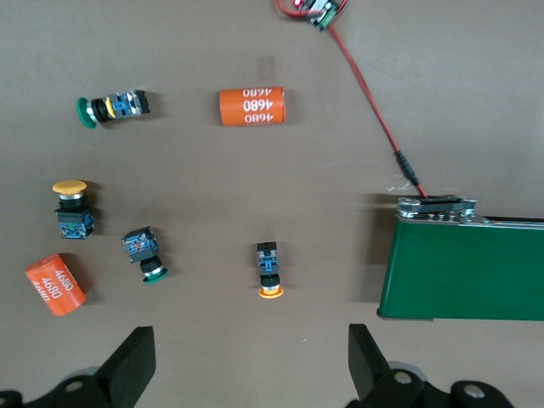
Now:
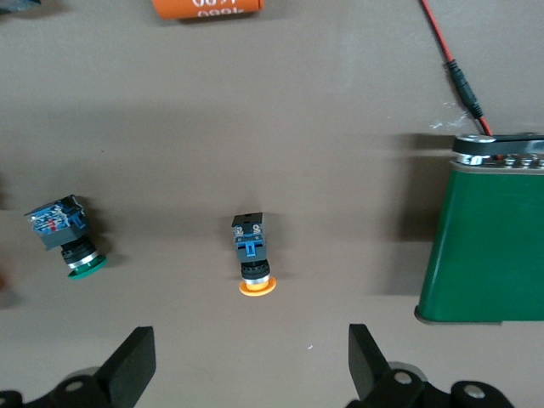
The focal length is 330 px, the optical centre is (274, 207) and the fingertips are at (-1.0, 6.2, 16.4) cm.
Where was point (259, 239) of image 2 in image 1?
[274, 260]
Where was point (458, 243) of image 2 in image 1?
[401, 266]
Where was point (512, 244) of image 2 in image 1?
[436, 268]
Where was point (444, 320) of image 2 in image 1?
[395, 317]
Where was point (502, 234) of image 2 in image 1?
[429, 261]
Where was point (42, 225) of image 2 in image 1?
[132, 246]
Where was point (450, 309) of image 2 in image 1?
[399, 310]
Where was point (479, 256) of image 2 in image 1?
[415, 275]
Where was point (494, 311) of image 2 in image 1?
[427, 312]
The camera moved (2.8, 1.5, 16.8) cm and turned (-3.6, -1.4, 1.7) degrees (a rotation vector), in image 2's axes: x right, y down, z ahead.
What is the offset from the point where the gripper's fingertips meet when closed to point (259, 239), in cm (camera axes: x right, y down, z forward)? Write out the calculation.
Same point in image 1: (274, 260)
Lens distortion: small
Without the rotation = (274, 260) rotated by (3.6, 1.4, -1.7) degrees = (283, 239)
Shift in x = 283 - 259 = 24 px
Pixels from centre = 283 - 274 = 9 px
Depth = (focal length * move right - pixels from centre * move ahead) / shift = (330 * 2.8 - 9 * 16.8) / 24 = (924 - 151.2) / 24 = 772.8 / 24 = 32.2 cm
Right of the camera = (x - centre x) * depth / focal length = (259 - 274) * 32.2 / 330 = -1.5 cm
Down from the camera = (y - centre y) * depth / focal length = (239 - 207) * 32.2 / 330 = 3.1 cm
From the fingertips = (right, down, depth) - fingertips = (-1.5, 3.1, 32.2) - (-1.0, 6.2, 16.4) = (-0.5, -3.1, 15.8) cm
Between the fingers? no
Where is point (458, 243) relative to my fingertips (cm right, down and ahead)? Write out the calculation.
Same point in image 1: (401, 266)
Lens distortion: small
Without the rotation = (401, 266) rotated by (3.6, 1.4, -1.7) degrees = (411, 241)
Shift in x = 411 - 458 = -47 px
Pixels from centre = 411 - 274 = 137 px
Depth = (focal length * move right - pixels from centre * move ahead) / shift = (330 * 2.8 - 137 * 16.8) / (-47) = (924 - 2301.6) / (-47) = -1377.6 / (-47) = 29.3 cm
Right of the camera = (x - centre x) * depth / focal length = (458 - 274) * 29.3 / 330 = 16.3 cm
Down from the camera = (y - centre y) * depth / focal length = (243 - 207) * 29.3 / 330 = 3.2 cm
From the fingertips = (right, down, depth) - fingertips = (16.3, 3.2, 29.3) - (-1.0, 6.2, 16.4) = (17.3, -3.0, 12.9) cm
Between the fingers? no
